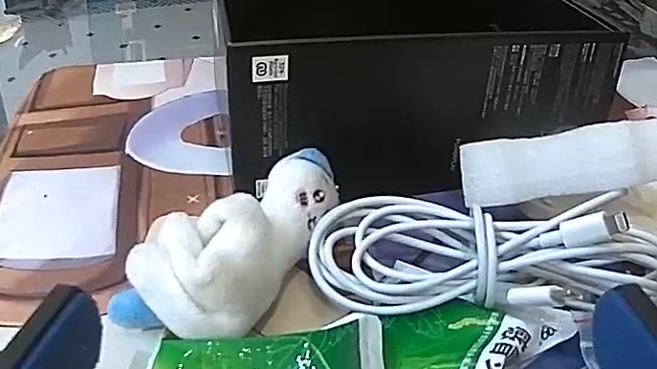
If the frame were rotated by two half-turns, where would the white foam roll sit relative to the white plush toy, left or right?

Right.

Which way would a fan aimed from the white plush toy at the white foam roll push the air, left or right as seen by the camera?

Right.

